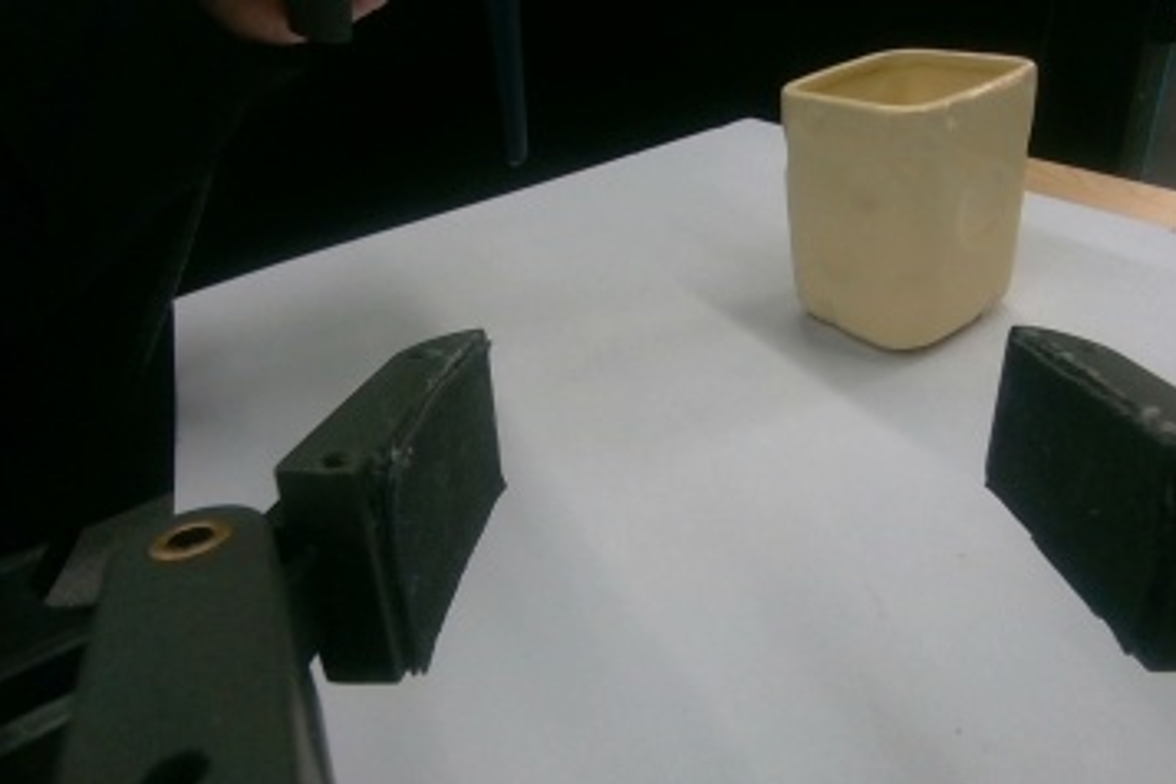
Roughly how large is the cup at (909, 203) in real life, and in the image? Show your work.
Real size ≈ 14.0 cm
Edges: (909, 51), (909, 350)
Apparent size = 350 - 51 = 299 px
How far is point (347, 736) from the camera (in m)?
0.21
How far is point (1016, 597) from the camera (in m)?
0.21
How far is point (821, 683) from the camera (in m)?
0.20
